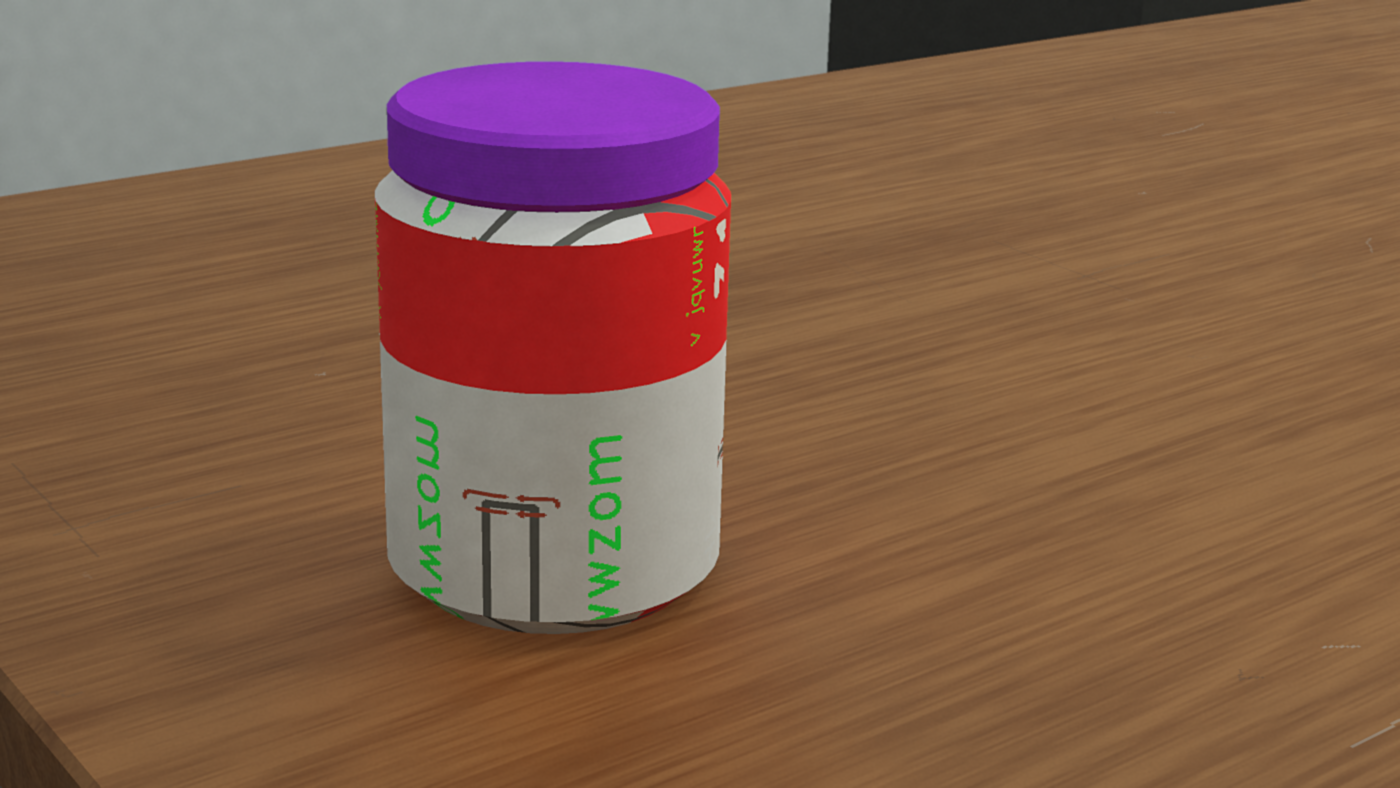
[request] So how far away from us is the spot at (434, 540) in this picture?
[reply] 16.1 inches.
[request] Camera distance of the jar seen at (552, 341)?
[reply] 15.1 inches.
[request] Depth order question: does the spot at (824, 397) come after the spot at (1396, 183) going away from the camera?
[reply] No.
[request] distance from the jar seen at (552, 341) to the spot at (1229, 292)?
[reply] 12.5 inches.
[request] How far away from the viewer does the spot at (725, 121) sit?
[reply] 32.2 inches.
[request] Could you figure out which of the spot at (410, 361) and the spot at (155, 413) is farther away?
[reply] The spot at (155, 413).
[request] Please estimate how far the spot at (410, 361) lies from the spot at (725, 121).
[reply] 17.3 inches.
